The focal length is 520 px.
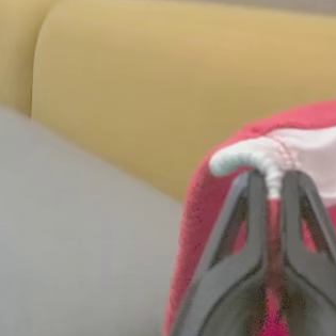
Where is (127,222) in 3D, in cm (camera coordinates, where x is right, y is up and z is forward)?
(-5.2, -7.4, 73.7)

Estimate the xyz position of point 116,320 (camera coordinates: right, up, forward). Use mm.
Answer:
(-47, -148, 528)

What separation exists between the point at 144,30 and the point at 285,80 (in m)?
0.424

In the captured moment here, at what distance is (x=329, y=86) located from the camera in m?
0.676

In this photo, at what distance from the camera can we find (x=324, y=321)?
70 millimetres

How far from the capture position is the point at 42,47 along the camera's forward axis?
4.800 ft

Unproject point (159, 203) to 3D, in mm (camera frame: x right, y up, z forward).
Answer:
(-10, -55, 843)

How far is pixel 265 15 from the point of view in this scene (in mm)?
861

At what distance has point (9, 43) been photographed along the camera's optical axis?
159.8 centimetres

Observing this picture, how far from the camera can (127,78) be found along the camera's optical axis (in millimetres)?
1102

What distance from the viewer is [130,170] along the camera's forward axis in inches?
42.77

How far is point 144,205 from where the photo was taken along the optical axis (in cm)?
81.6

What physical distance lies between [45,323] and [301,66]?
468 mm

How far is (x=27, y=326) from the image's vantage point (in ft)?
1.645

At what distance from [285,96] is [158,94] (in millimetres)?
329
